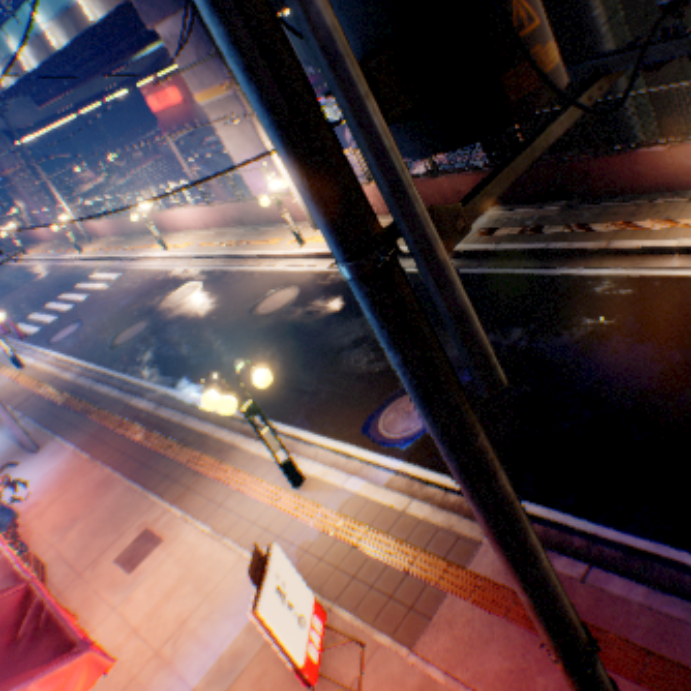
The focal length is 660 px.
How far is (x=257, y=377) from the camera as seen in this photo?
1028 cm

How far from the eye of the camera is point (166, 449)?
1410 centimetres

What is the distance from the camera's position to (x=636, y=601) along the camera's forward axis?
682cm

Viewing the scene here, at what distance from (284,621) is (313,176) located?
237 inches

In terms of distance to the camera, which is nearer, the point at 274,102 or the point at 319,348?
the point at 274,102

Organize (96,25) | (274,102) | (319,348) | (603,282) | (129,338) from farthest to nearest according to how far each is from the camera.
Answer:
1. (96,25)
2. (129,338)
3. (319,348)
4. (603,282)
5. (274,102)

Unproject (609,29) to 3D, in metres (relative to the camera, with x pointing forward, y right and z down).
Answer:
(13.21, 5.83, -6.97)

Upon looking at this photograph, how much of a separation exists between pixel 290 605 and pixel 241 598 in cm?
254

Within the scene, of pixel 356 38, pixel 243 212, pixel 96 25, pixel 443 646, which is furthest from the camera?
pixel 96 25

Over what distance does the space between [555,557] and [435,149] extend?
6.36 meters

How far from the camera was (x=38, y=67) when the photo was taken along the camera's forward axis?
3499 centimetres

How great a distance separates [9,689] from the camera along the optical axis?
4533 mm

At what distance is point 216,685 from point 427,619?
2715 millimetres

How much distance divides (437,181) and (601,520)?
36.1 feet

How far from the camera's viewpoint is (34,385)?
21.5 m

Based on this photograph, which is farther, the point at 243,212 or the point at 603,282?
the point at 243,212

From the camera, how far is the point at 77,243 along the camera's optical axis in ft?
132

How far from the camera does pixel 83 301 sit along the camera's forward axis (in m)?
28.5

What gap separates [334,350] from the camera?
1457 centimetres

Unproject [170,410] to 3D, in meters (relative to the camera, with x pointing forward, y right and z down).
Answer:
(15.50, -3.77, 1.27)

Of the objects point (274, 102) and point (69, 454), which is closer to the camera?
point (274, 102)

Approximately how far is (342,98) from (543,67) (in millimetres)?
849

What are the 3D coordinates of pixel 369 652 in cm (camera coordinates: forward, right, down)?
(801, 32, 329)
